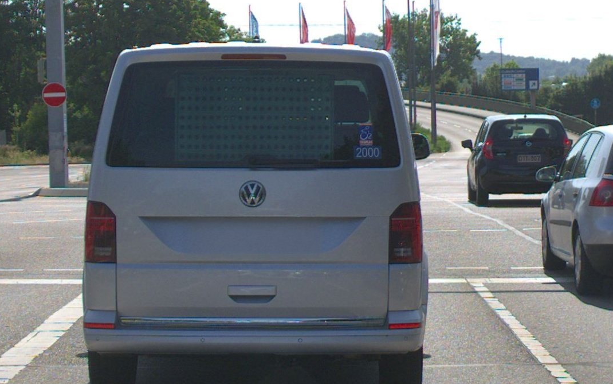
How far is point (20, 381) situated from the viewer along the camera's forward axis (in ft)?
37.9

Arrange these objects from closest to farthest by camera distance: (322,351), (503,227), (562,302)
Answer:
(322,351), (562,302), (503,227)

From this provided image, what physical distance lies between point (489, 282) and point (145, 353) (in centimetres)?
873

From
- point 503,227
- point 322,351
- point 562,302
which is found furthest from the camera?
point 503,227

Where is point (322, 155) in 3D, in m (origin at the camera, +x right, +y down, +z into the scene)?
(0.08, -0.18, 9.90)

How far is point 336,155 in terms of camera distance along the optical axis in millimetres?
9949

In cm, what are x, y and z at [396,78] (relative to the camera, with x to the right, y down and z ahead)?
(45, -56, 987)

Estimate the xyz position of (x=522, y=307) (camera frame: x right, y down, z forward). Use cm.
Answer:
(174, 93, 1584)

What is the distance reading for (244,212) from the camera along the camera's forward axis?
9.70 m

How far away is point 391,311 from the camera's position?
9845mm

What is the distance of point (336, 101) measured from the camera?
390 inches

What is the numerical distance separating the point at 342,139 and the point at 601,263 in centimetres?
733

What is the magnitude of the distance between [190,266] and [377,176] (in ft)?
3.38

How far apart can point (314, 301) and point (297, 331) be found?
0.80 feet

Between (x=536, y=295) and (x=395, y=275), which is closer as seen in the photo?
(x=395, y=275)

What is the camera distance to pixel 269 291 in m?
9.81

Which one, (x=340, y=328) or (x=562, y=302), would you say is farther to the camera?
(x=562, y=302)

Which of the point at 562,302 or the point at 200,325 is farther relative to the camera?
the point at 562,302

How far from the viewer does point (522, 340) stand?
44.9 feet

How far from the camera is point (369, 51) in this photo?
9.87 meters

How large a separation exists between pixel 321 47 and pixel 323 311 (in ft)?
4.44

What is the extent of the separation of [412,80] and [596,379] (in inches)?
97.7

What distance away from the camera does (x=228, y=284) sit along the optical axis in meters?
9.80
